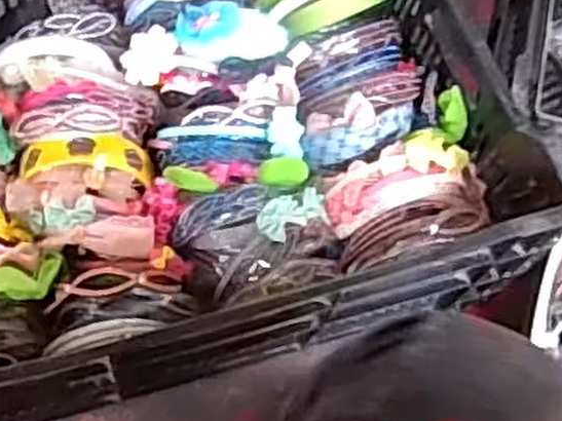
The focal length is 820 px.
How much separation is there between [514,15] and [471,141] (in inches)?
8.46

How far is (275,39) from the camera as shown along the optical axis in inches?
32.08

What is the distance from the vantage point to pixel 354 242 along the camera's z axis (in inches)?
30.18

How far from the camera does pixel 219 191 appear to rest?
2.372 feet

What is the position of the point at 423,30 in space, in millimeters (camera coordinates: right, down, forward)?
(140, -182, 840)

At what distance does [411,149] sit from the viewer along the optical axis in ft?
2.48

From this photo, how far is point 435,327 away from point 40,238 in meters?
0.42

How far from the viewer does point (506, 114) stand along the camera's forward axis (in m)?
0.75

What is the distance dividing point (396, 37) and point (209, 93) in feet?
0.69

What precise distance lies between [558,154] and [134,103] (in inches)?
14.59

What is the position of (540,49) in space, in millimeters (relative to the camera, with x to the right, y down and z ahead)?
(238, -152, 800)

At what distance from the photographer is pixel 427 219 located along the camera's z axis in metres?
0.73

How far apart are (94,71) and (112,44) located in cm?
8.2

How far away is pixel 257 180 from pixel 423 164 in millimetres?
149

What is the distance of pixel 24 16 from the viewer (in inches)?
31.79

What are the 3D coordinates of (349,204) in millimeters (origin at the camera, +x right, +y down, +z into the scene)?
(59, -6, 758)

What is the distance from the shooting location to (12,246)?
68.0cm

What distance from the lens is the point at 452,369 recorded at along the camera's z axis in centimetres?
37.0
